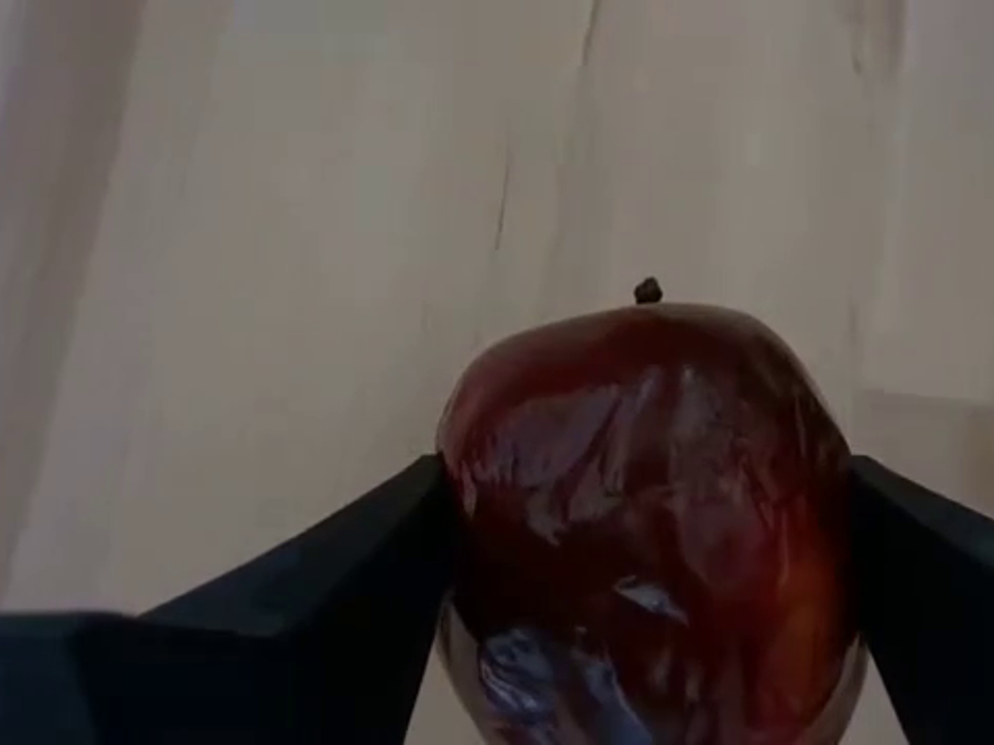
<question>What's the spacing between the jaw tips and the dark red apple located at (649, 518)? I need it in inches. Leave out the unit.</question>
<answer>1.0</answer>
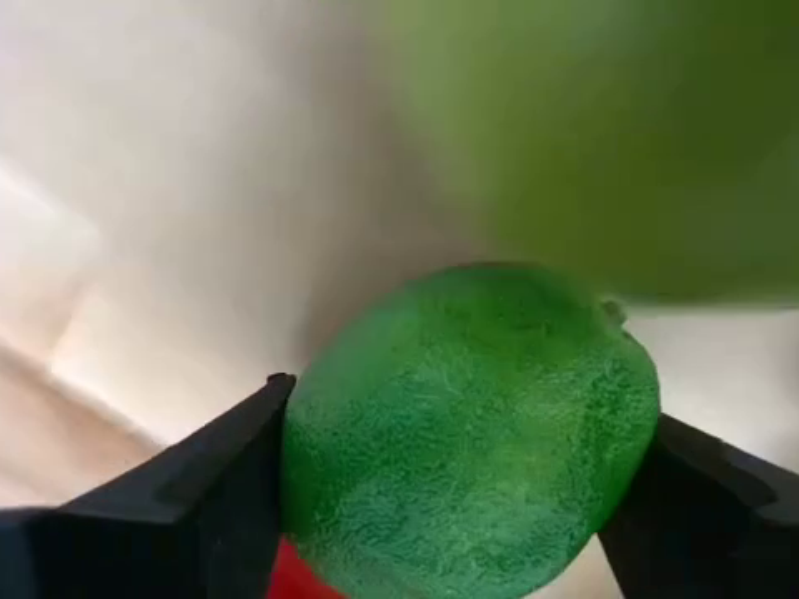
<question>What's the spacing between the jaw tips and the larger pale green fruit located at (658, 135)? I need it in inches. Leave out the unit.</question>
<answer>2.4</answer>
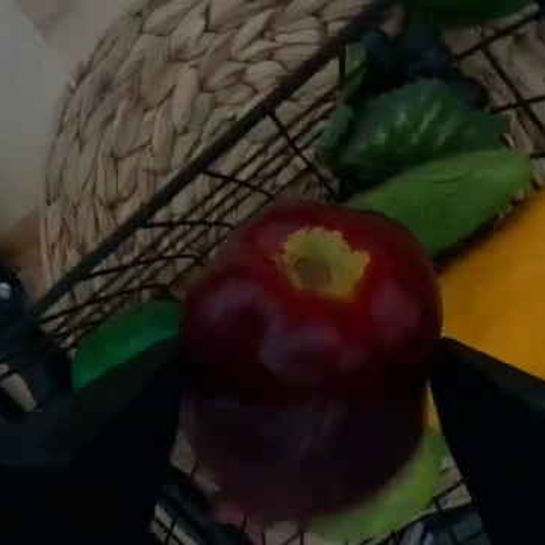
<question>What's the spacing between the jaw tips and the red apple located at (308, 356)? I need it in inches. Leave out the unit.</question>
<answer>0.7</answer>
